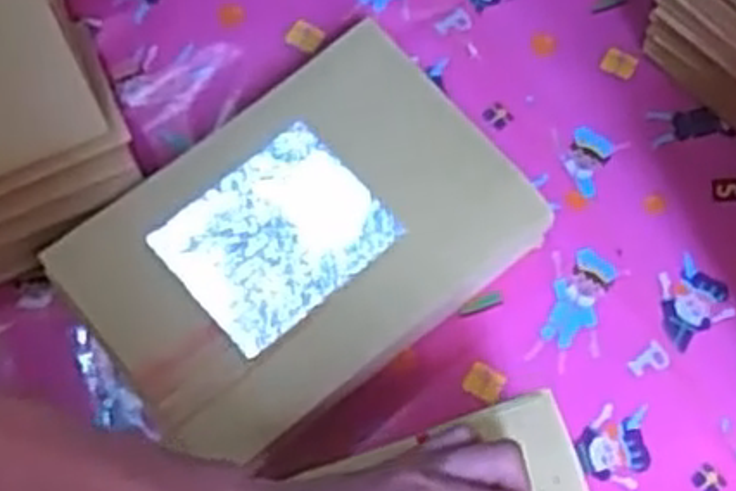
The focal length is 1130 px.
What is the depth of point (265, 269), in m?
0.608
